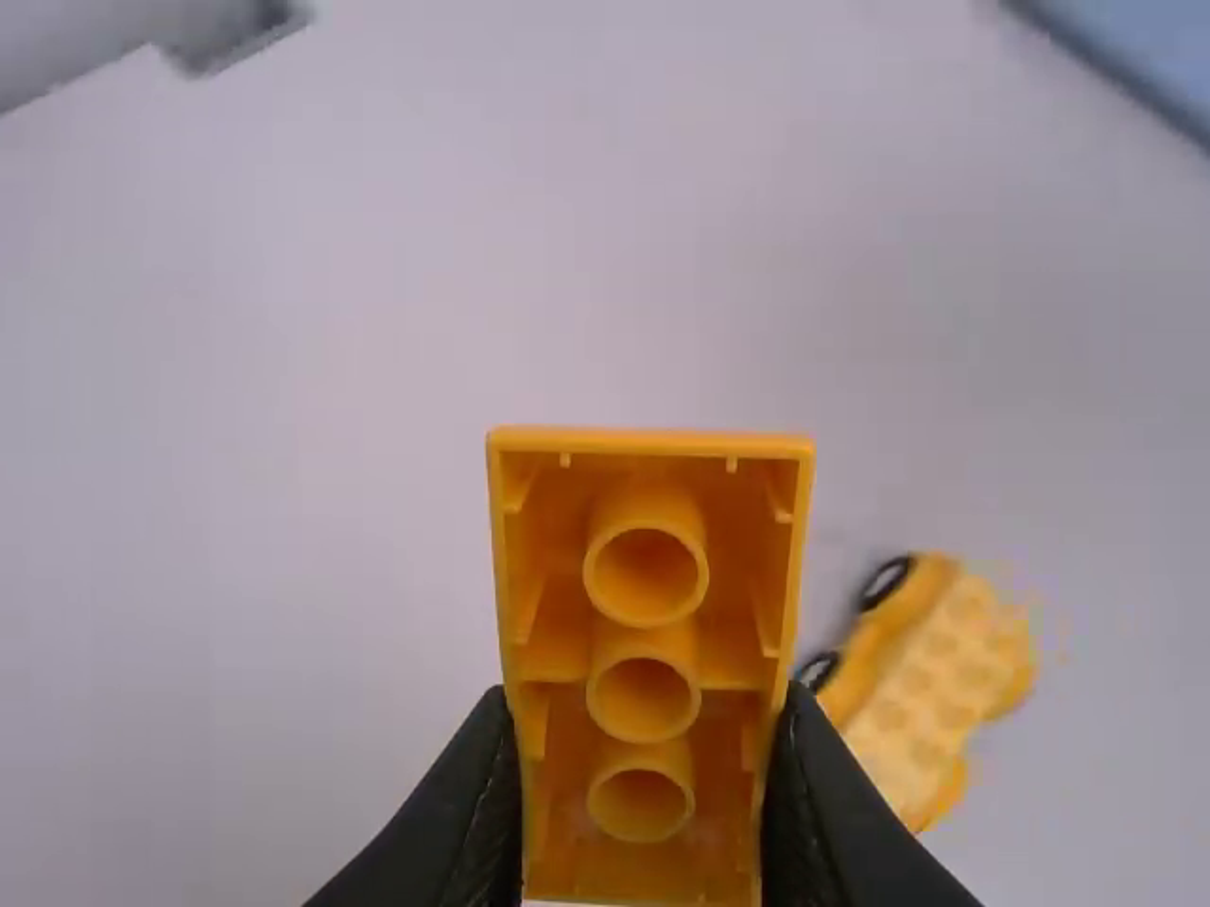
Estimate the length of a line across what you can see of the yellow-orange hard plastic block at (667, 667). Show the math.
True span ≈ 3.3 cm
Endpoints: (503, 663), (786, 671)
Span in the image = √((786 - 503)² + (671 - 663)²) = 283 px
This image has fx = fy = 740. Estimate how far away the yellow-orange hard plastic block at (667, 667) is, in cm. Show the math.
Distance from the camera = focal length · true span / span in the image = 740 · 3.3 / 283 = 8.6 cm
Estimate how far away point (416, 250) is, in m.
0.309
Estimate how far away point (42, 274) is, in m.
0.276
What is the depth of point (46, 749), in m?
0.221
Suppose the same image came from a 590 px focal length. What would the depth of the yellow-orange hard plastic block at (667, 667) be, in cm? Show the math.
Distance from the camera = focal length · true span / span in the image = 590 · 3.3 / 283 = 6.9 cm
